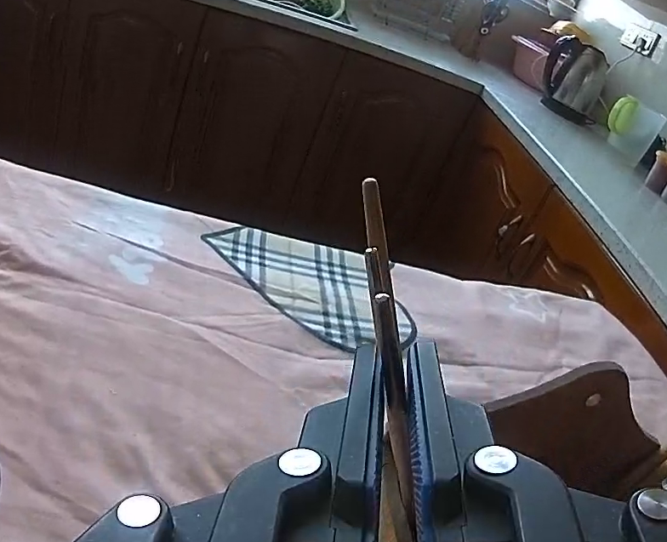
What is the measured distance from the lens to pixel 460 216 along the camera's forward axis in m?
1.284

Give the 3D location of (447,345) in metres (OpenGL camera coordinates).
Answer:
(0.104, -0.069, -0.472)

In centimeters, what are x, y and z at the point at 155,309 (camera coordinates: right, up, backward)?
(-13.5, -3.0, -38.0)

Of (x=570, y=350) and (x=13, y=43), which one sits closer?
(x=570, y=350)

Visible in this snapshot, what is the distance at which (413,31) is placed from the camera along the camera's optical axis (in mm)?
1562

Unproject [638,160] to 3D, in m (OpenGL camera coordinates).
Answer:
(0.806, 0.285, -1.203)

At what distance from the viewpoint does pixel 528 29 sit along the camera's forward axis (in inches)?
65.54

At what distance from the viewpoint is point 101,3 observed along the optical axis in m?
1.069

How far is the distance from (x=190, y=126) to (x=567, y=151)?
91.6 centimetres

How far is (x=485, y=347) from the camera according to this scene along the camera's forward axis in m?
0.484

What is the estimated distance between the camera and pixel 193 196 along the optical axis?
1396 mm

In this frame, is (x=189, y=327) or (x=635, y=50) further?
(x=635, y=50)

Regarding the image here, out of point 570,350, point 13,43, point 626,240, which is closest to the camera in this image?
point 570,350

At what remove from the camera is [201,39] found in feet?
3.771

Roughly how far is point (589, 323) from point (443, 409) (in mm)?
564

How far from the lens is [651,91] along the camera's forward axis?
1399 millimetres

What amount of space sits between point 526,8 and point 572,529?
1.955 metres

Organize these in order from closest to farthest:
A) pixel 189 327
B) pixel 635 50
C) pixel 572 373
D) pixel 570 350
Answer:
pixel 572 373 → pixel 189 327 → pixel 570 350 → pixel 635 50

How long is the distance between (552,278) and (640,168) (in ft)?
1.938

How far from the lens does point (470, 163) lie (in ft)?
4.225

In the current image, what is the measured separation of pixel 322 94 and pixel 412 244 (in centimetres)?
49.6

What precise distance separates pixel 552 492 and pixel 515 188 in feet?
3.562
